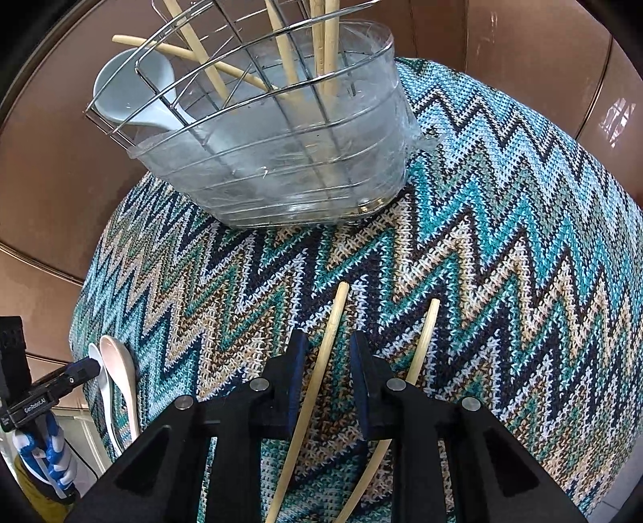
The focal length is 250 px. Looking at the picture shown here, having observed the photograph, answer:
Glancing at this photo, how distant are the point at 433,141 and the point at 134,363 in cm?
30.5

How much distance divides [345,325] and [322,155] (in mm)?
84

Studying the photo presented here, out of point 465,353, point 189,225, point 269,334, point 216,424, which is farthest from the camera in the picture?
point 189,225

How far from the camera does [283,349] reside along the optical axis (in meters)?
0.133

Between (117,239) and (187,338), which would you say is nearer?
(187,338)

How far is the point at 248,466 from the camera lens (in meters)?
0.048

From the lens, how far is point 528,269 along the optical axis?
0.357ft

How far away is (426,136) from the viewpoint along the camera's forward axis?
0.154 metres

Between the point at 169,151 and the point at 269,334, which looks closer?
the point at 169,151

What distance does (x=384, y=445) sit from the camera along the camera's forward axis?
10.1 centimetres

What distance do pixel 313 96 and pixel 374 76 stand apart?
0.025 m

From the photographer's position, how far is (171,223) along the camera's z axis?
0.635 feet

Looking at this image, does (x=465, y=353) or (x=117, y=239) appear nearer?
(x=465, y=353)

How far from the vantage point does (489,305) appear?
0.111m

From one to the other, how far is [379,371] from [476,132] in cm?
18.5

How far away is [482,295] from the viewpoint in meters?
0.114

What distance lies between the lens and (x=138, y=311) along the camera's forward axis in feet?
0.569

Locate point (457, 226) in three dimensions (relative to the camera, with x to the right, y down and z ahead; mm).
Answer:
(76, -28, 129)

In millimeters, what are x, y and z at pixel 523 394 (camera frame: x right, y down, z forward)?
(105, 64, 89)

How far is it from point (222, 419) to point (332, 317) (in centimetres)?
7.9

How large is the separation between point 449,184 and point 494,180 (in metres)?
0.036

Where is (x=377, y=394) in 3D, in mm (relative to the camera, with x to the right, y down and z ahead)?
(17, 41, 76)

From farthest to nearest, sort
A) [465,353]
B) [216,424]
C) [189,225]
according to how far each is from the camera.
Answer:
1. [189,225]
2. [465,353]
3. [216,424]
